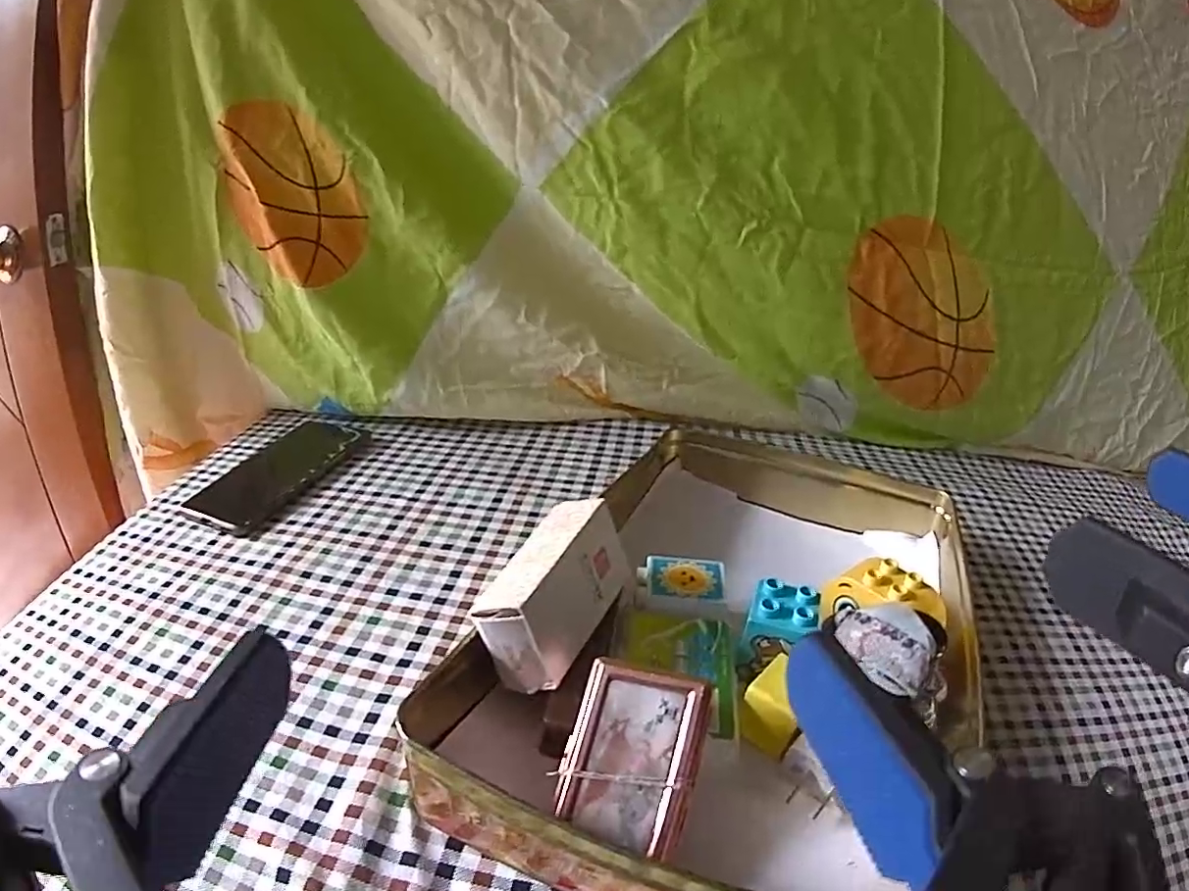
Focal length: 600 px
Which side of the photo is the black phone on, right or left?
A) right
B) left
B) left

If the black phone slid sideways at a constant speed, which way, left or right, would get it out of the photo later?
A) left
B) right
B) right

